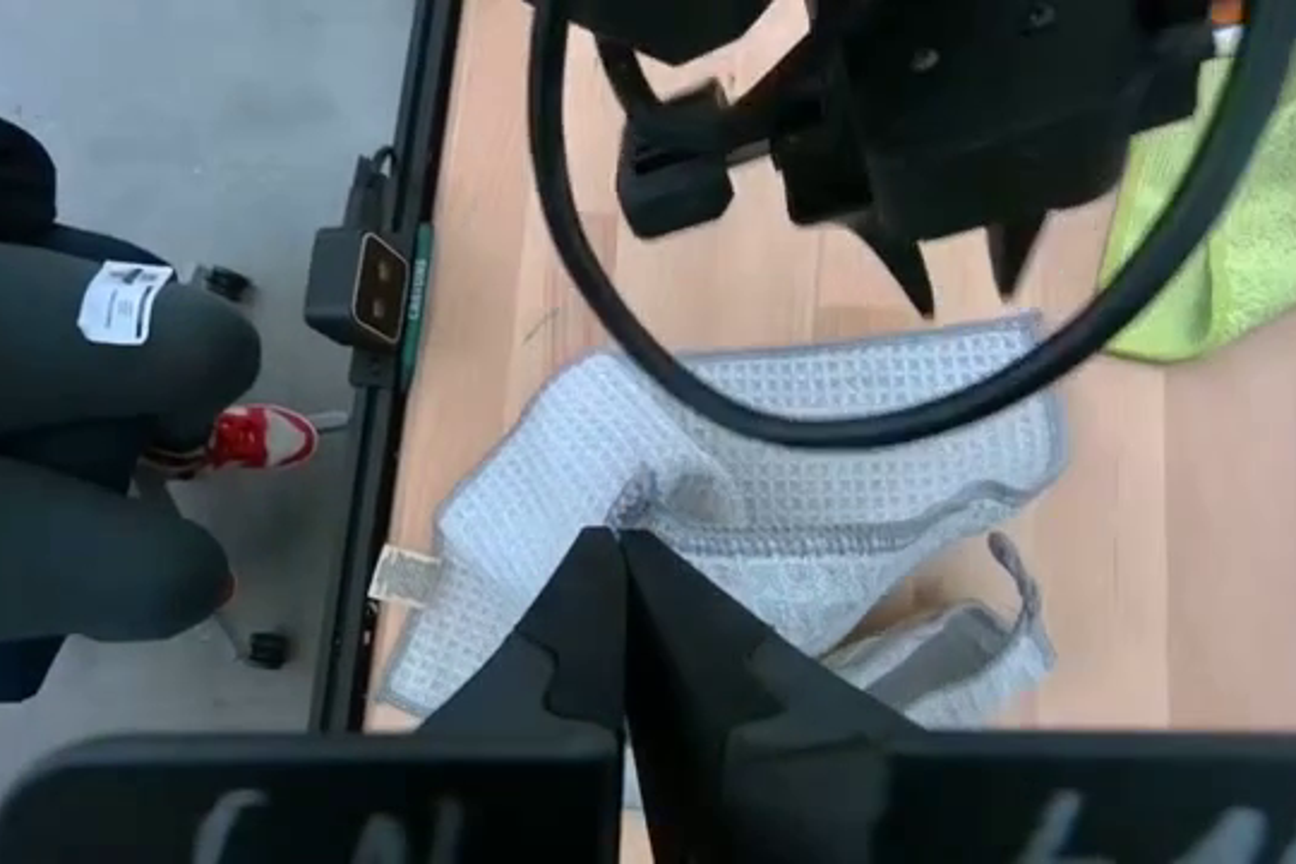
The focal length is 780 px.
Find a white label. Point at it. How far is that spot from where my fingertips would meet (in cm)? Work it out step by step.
Where the fingertips would meet: at (637, 562), depth ~ 10.9 cm
White label: at (123, 286), depth ~ 79.0 cm
Ahead = object depth - fingertip depth = 79.0 - 10.9 = 68.1 cm
Right of the fingertips ~ -45.6 cm
Down from the fingertips ~ -16.4 cm
Distance = sqrt(ahead**2 + right**2 + down**2) = sqrt(68.1**2 + (-45.6)**2 + (-16.4)**2) = 83.6 cm
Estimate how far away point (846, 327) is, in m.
0.35
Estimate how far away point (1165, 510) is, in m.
0.31
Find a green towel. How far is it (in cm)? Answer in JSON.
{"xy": [1256, 272], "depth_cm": 30.8}
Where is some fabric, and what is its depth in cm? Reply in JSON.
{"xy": [946, 490], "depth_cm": 31.7}
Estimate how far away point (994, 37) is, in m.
0.15
